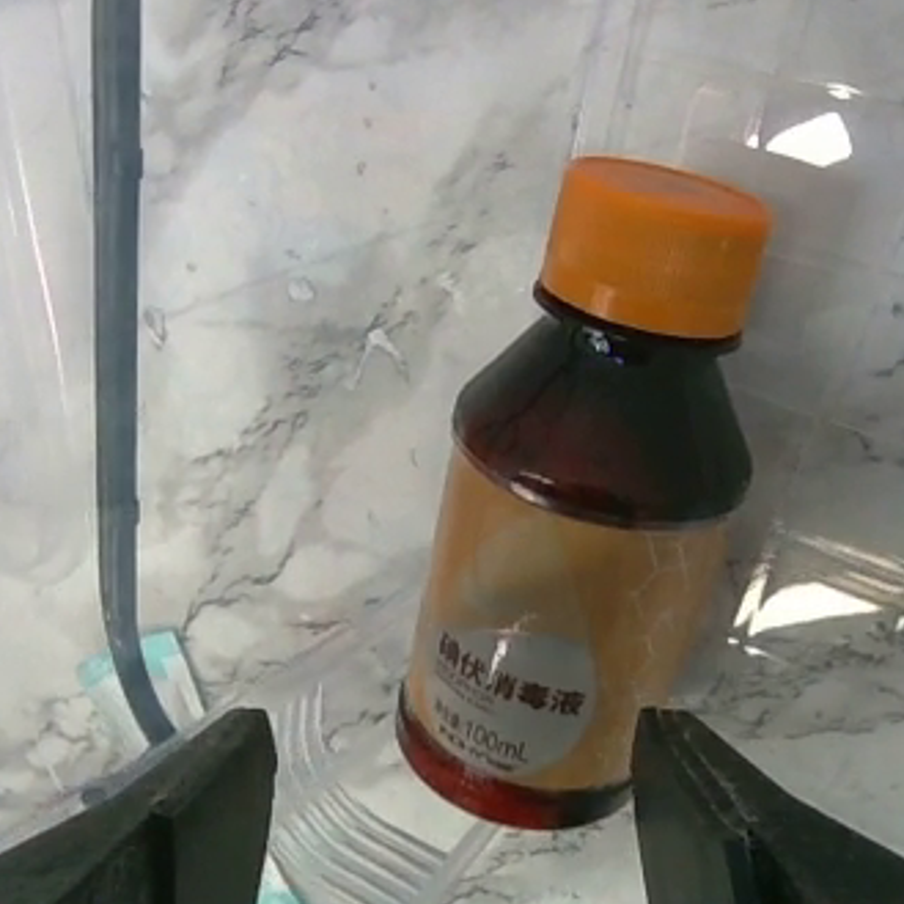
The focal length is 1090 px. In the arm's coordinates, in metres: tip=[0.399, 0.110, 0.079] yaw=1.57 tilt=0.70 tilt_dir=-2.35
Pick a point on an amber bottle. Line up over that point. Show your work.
Amber bottle: pixel (597, 471)
Where the gripper would land: (512, 675)
Offset right in the image ≈ 0.011 m
Offset up in the image ≈ 0.033 m
Image right, in the arm's axes = (cos(yaw), sin(yaw)) = (cos(1.57), sin(1.57)) = (0.001, 1.000)
Image up, in the arm's axes = (-sin(yaw), cos(yaw)) = (-1.000, 0.001)
Move = offset right × image right + offset up × image up = 0.011 × (0.001, 1.000) + 0.033 × (-1.000, 0.001) = (-0.033, 0.011) m
Target = tip + move = (0.399, 0.110) + (-0.033, 0.011) = (0.366, 0.121) m
Distance to move = √((-0.033)² + 0.011²) = 0.035 m
Already lined up (within 0.02 m)? 0.035 ≥ 0.02, so no
